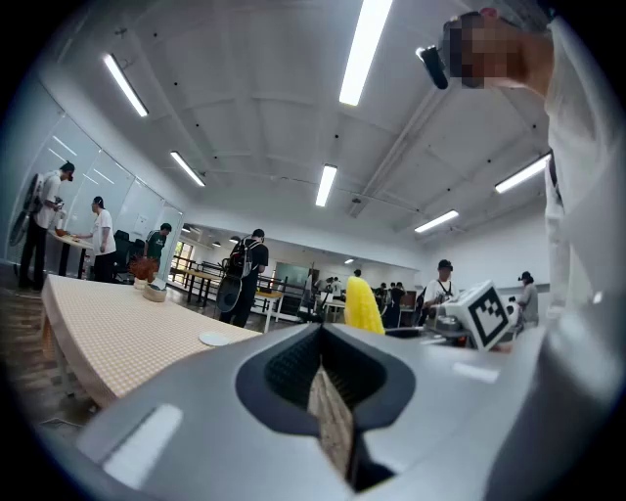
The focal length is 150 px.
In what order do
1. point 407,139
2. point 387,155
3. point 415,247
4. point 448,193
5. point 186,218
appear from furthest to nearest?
point 415,247
point 186,218
point 448,193
point 387,155
point 407,139

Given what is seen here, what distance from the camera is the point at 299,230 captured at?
420.1 centimetres

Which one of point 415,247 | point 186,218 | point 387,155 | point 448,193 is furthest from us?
point 415,247

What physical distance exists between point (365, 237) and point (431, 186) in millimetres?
2308

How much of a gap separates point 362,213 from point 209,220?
4.79 m

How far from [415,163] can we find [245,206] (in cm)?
445.6

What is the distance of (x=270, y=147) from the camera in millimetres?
2756

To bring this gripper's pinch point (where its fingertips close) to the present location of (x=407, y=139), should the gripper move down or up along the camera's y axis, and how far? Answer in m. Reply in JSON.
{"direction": "up", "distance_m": 1.802}

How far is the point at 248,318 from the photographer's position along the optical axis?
119.56 inches

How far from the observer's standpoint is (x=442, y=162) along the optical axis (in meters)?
2.01

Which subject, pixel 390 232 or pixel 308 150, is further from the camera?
pixel 390 232

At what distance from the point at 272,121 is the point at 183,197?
140.77 inches

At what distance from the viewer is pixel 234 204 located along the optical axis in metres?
4.12

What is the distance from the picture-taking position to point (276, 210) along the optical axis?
423.5 centimetres

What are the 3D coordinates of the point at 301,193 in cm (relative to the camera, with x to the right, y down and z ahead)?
(-40.7, -170.2, 433.0)

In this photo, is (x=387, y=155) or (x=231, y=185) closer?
(x=387, y=155)

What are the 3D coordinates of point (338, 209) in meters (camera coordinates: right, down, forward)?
(0.747, -1.222, 4.493)

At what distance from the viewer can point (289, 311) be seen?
404.7cm

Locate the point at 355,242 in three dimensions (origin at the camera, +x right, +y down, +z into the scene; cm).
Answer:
(121.7, -20.0, 433.1)

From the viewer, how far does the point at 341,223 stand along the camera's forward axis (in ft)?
14.46

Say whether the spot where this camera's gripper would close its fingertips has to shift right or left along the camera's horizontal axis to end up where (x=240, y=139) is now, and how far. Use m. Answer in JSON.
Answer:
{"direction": "left", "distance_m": 1.625}

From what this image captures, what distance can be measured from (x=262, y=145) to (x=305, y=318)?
376.1 cm

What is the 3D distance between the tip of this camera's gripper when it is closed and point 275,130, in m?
3.31

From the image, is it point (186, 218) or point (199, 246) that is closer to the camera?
point (186, 218)

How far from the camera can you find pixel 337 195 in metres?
4.03

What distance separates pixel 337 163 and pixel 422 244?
4.16 m

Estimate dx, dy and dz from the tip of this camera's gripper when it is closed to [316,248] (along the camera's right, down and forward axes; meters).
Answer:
(0.031, -0.075, 4.038)
